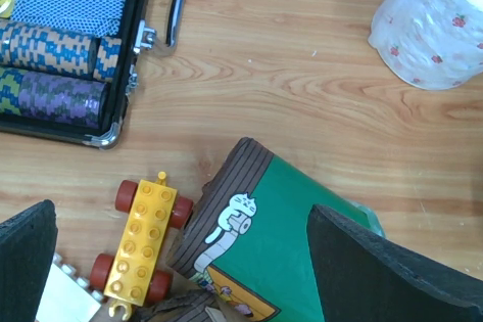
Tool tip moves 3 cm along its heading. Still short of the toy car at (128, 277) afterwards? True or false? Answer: True
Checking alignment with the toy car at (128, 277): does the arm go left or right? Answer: Left
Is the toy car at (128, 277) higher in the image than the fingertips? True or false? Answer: False
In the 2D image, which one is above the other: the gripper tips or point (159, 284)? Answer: The gripper tips
